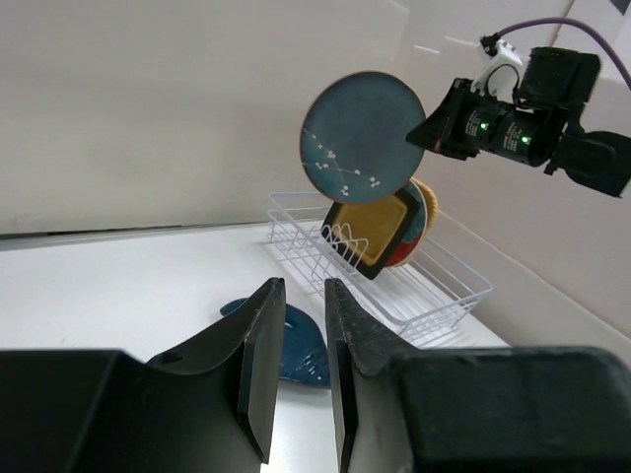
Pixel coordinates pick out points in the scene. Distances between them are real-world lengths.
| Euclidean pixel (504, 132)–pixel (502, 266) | 48.7 centimeters |
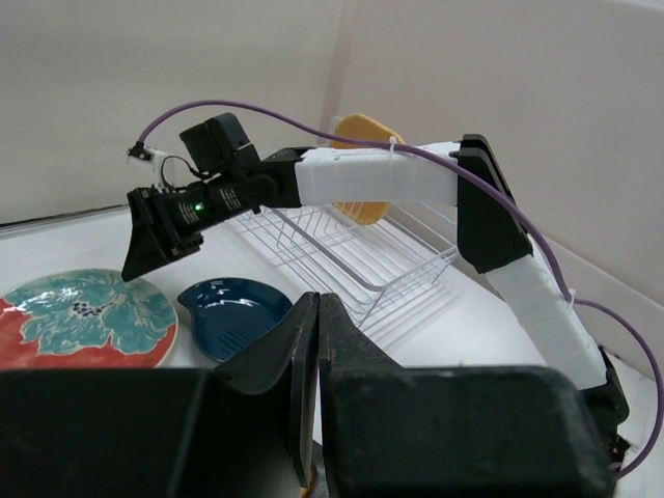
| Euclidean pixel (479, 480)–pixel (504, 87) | 85.5 centimeters |
